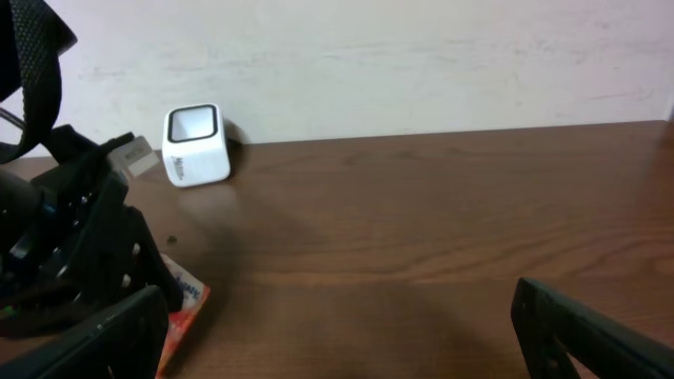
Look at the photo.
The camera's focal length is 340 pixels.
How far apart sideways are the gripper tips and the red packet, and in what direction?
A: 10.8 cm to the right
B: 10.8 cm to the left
B
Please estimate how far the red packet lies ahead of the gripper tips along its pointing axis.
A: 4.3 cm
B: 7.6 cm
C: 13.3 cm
C
